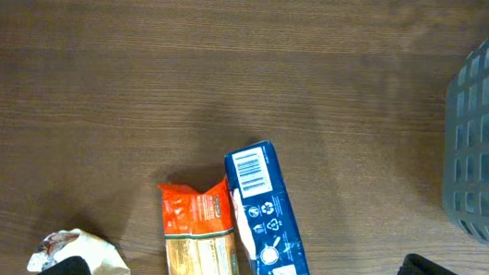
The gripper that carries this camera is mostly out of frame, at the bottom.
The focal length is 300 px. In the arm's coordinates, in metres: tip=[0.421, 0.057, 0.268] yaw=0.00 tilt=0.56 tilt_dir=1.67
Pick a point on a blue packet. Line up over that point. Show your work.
Blue packet: at (266, 220)
Going straight down, the gripper lands at: (264, 221)
Error right in the picture ≈ 0.002 m
Error up in the picture ≈ 0.001 m
Picture right, in the arm's axes = (cos(yaw), sin(yaw)) = (cos(0.00), sin(0.00)) = (1.000, 0.000)
Picture up, in the arm's axes = (-sin(yaw), cos(yaw)) = (0.000, 1.000)
Move = error right × picture right + error up × picture up = 0.002 × (1.000, 0.000) + 0.001 × (0.000, 1.000) = (0.002, 0.001) m
Goal = tip + move = (0.421, 0.057) + (0.002, 0.001) = (0.423, 0.058) m
Length of the move = √(0.002² + 0.001²) = 0.002 m
Lined up to begin with (within 0.02 m)? 0.002 < 0.02, so yes
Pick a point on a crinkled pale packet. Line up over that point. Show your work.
Crinkled pale packet: at (66, 244)
Going straight down, the gripper lands at: (264, 221)
Error right in the picture ≈ -0.217 m
Error up in the picture ≈ -0.030 m
Picture right, in the arm's axes = (cos(yaw), sin(yaw)) = (cos(0.00), sin(0.00)) = (1.000, 0.000)
Picture up, in the arm's axes = (-sin(yaw), cos(yaw)) = (0.000, 1.000)
Move = error right × picture right + error up × picture up = -0.217 × (1.000, 0.000) + (-0.030) × (0.000, 1.000) = (-0.217, -0.030) m
Goal = tip + move = (0.421, 0.057) + (-0.217, -0.030) = (0.204, 0.027) m
Length of the move = √((-0.217)² + (-0.030)²) = 0.219 m
Lined up to begin with (within 0.02 m)? 0.219 ≥ 0.02, so no
